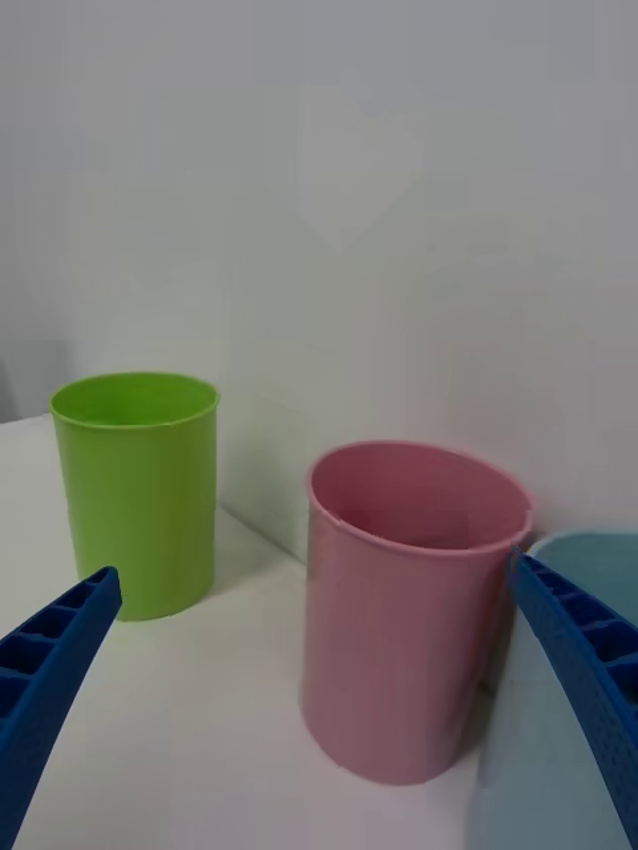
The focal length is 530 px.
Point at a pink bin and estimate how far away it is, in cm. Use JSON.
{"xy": [400, 624], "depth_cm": 34.1}
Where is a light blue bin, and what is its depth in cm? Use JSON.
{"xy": [538, 770], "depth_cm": 28.4}
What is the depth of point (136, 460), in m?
0.471
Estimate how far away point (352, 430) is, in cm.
54.4
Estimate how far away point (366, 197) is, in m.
0.464
